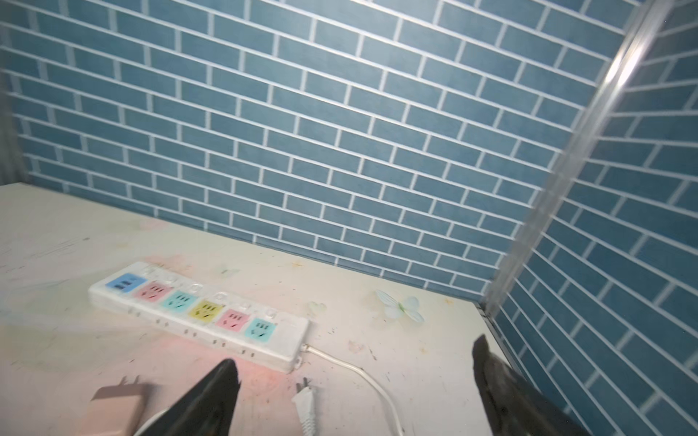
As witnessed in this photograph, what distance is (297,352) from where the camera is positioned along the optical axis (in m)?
0.35

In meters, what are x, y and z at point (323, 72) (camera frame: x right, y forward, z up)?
(-0.058, 0.495, 0.290)

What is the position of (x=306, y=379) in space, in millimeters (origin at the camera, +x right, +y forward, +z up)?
(-65, 346, -202)

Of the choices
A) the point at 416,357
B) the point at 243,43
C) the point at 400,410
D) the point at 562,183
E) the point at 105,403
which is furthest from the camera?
the point at 562,183

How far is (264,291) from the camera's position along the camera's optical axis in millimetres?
471

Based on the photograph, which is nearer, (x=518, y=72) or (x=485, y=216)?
(x=518, y=72)

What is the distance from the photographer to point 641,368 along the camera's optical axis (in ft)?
1.15

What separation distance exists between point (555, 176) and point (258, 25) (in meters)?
0.69

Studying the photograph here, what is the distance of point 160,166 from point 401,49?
23.13 inches

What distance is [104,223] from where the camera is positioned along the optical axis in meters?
0.52

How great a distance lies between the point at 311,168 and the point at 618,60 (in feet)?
2.07

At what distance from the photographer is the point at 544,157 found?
0.54 m

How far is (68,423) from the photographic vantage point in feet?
0.80

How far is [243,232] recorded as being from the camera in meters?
0.63

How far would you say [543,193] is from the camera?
0.56 metres

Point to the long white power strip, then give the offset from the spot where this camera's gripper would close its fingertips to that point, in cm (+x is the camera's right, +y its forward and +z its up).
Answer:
(288, 340), offset (-9.4, 26.0, -10.5)

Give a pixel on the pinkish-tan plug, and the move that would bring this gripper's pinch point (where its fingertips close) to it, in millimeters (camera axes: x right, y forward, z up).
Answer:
(117, 407), offset (-237, 150, -119)

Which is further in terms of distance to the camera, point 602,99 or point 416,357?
point 602,99

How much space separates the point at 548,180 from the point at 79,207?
106.1 cm
